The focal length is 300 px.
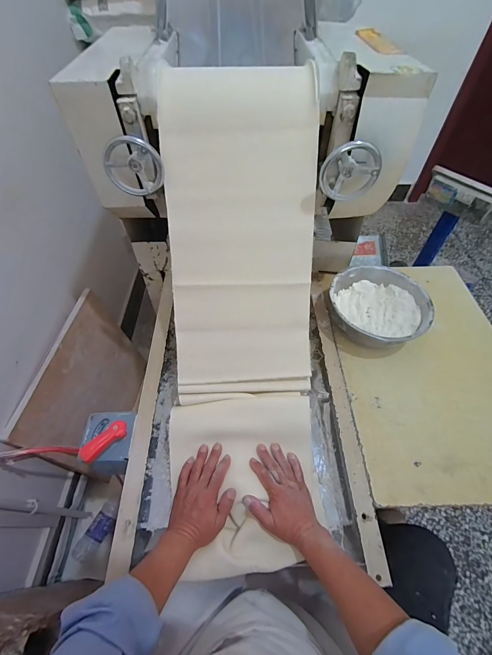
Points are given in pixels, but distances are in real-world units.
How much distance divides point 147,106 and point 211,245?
241mm

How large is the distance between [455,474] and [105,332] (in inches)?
40.26

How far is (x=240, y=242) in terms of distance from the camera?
0.589 m

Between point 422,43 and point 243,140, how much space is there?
1.965 metres

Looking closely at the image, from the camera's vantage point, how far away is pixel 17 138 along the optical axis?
808 millimetres

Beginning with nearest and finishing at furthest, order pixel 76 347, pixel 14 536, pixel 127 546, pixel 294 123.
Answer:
pixel 127 546
pixel 294 123
pixel 14 536
pixel 76 347

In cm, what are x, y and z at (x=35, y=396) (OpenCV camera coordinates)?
(-52.4, 17.2, 74.1)

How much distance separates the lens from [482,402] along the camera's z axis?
609mm

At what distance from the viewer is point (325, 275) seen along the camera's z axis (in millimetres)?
824

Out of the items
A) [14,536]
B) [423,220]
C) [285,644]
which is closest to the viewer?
[285,644]

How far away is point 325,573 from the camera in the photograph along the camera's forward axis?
0.411m

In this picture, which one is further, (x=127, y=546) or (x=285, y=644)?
(x=127, y=546)

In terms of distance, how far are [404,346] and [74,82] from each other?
76.6cm

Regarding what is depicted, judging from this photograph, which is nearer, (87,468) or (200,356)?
(200,356)

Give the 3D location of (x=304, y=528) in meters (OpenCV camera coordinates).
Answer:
(0.092, 0.316, 0.467)

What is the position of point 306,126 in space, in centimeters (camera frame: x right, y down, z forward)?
(10.3, -34.0, 50.3)

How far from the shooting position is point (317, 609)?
580mm

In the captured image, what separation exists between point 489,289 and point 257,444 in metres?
1.730

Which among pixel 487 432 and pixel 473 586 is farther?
pixel 473 586

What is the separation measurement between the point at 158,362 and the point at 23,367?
419 millimetres

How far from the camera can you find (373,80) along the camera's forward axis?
437mm

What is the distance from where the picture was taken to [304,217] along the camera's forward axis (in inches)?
21.85

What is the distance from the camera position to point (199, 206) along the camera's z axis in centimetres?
55.6
